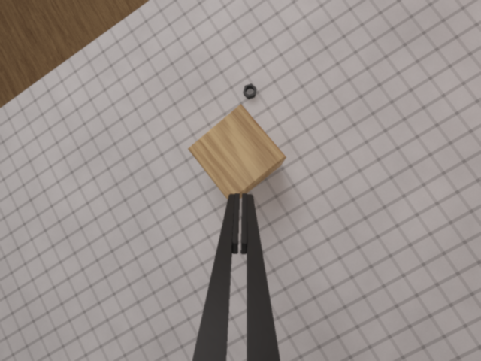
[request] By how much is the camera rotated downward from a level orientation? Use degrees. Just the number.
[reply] 83
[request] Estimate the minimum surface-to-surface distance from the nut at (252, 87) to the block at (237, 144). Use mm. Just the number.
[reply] 21
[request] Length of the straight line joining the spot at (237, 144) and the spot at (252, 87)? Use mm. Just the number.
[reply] 68
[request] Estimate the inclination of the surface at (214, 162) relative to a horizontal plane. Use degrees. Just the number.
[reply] 0
